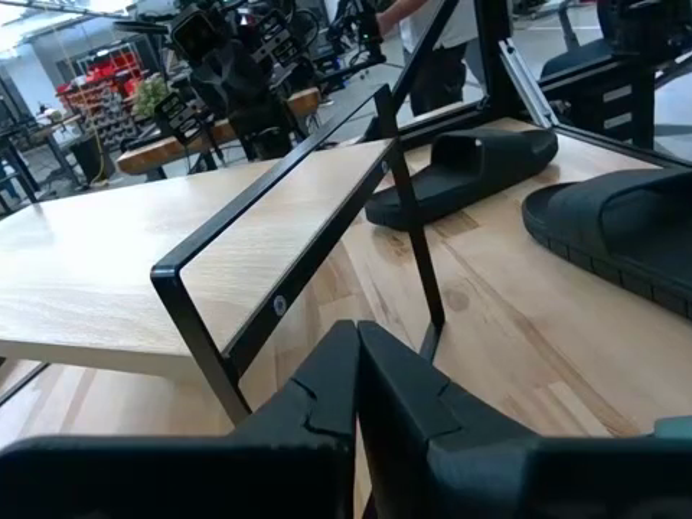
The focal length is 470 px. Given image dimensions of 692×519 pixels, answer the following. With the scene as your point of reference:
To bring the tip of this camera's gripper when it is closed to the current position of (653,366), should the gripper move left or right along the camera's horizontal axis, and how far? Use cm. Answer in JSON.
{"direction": "right", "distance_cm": 16.8}

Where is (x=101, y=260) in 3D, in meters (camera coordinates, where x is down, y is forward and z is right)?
(0.000, 0.243, -0.131)

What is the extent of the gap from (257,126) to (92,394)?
0.443 metres

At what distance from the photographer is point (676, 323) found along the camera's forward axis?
291 mm

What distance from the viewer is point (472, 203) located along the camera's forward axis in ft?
1.666

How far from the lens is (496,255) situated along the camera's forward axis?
0.409 meters

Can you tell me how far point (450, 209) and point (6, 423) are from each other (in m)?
0.462

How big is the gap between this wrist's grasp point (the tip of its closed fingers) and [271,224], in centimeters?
11.7

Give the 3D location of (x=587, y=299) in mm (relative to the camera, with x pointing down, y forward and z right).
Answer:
(27, 331, 167)

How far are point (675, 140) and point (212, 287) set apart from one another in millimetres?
3033

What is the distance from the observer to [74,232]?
307 millimetres

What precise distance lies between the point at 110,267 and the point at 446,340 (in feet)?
0.729

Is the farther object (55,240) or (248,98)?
(248,98)

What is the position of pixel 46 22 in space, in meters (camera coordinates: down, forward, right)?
(-1.570, 2.962, -1.979)

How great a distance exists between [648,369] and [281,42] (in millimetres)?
466

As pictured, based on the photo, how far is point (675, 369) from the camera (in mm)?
263

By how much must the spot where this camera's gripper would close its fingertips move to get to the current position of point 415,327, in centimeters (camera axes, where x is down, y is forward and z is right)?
(3.2, 24.5, 4.8)

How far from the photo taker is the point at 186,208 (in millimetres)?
280

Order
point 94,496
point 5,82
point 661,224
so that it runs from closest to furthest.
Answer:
1. point 94,496
2. point 661,224
3. point 5,82

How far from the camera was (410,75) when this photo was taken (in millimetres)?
693

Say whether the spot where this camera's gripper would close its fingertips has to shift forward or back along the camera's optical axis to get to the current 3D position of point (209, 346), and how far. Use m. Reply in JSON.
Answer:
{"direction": "forward", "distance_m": 0.023}

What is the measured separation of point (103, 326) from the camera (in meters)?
0.175

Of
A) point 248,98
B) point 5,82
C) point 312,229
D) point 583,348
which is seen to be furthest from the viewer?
point 5,82

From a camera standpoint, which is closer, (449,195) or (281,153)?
(449,195)

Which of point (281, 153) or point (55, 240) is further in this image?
point (281, 153)

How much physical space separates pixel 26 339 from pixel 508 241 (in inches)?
14.54

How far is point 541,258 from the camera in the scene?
38.6 cm
